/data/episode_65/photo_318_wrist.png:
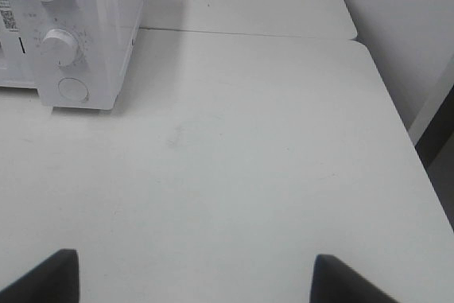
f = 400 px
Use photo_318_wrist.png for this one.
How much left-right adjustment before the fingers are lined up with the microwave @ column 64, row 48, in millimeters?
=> 141 mm left.
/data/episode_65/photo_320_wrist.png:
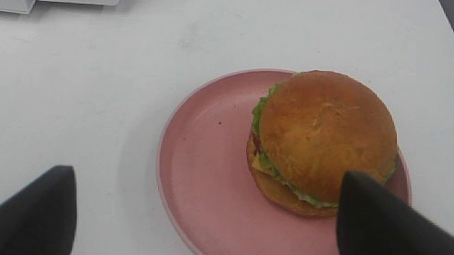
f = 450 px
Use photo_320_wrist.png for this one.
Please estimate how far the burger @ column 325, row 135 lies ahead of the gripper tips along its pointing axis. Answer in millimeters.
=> 175 mm.
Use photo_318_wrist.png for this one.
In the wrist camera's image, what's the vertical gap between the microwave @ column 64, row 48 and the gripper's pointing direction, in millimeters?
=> 47 mm up.
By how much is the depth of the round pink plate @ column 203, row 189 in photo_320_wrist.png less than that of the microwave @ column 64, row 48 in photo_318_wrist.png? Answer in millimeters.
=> 60 mm.
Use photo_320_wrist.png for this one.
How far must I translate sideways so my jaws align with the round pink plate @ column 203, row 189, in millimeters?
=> 4 mm left.
